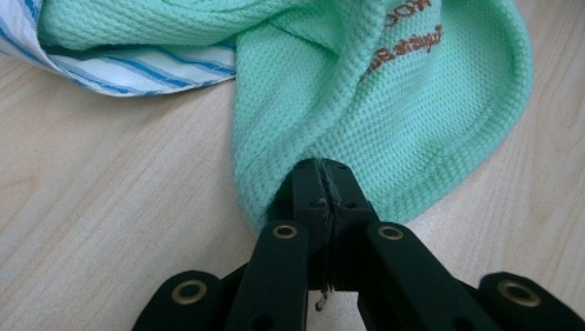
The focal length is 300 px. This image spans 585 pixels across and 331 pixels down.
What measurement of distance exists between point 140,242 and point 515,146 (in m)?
0.16

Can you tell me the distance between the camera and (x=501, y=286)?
0.182 ft

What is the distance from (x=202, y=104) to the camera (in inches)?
4.72

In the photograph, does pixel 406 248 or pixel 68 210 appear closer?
pixel 406 248

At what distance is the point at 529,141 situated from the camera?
0.13 m

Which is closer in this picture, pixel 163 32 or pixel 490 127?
pixel 163 32

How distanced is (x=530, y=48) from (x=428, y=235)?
0.336ft

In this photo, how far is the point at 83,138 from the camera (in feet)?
0.36

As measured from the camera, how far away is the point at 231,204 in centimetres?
10.9

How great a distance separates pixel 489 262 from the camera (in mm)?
114

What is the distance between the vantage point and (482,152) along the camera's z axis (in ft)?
0.41

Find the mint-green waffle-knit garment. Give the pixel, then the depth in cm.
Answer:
[385, 104], 10.2 cm

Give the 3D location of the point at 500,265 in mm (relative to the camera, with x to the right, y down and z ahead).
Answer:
(81, 39, 115)

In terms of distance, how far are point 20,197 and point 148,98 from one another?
2.15 inches

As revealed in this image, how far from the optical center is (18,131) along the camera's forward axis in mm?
108

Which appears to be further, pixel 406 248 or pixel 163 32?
pixel 163 32

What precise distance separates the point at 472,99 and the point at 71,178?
0.523ft

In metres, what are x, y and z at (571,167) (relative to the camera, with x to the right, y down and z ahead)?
(0.126, 0.001, 0.133)
